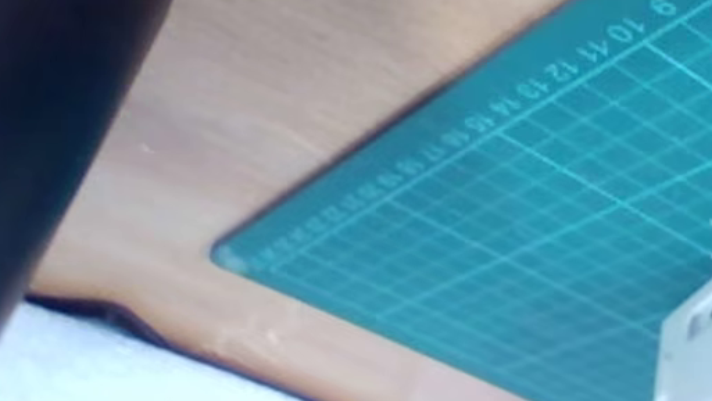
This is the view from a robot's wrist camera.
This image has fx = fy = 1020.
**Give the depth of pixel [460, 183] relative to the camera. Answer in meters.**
Roughly 0.400 meters from the viewpoint.

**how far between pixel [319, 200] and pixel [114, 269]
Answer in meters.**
It's about 0.161 meters.

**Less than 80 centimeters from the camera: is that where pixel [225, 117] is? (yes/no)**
yes

